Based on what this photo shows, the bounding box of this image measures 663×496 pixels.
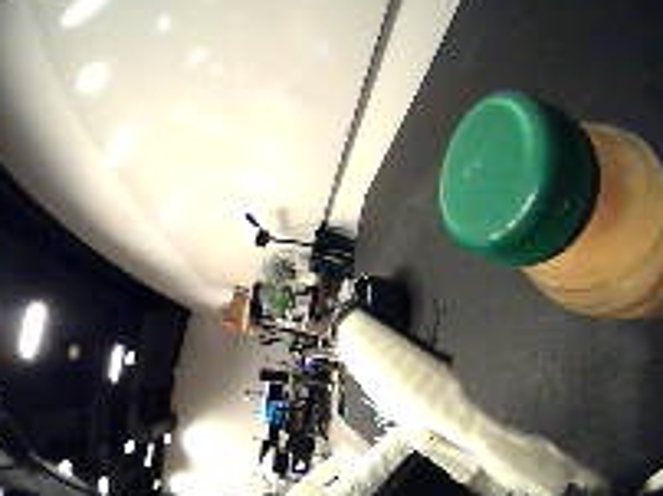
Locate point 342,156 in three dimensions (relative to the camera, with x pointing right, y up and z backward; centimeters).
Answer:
(4.6, 36.4, -95.9)

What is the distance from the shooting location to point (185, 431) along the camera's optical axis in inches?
186.78

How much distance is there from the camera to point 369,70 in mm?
633

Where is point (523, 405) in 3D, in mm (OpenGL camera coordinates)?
(187, -155, -181)

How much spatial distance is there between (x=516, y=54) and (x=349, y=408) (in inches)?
36.63

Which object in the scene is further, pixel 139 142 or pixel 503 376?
pixel 139 142

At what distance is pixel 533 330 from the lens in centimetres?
19.9

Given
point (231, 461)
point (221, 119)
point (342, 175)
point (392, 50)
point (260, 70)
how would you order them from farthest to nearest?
point (231, 461), point (342, 175), point (221, 119), point (260, 70), point (392, 50)

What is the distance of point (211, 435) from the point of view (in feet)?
15.863

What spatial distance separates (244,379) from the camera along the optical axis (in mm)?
5659

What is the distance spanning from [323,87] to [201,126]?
533mm

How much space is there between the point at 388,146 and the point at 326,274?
1.105 m

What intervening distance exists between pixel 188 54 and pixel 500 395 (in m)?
1.068

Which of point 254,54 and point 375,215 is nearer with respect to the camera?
point 254,54

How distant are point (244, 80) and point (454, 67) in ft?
2.044

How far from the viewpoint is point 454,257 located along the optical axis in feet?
1.217

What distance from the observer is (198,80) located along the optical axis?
0.686 metres

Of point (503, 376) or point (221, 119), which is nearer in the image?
point (503, 376)

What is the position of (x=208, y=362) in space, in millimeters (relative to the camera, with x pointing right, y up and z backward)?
(-3132, -2956, -5704)

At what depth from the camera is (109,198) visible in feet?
4.825

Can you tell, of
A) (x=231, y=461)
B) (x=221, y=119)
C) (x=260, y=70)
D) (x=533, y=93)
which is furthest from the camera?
(x=231, y=461)

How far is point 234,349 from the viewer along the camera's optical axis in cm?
598.0

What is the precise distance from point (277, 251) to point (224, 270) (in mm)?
981
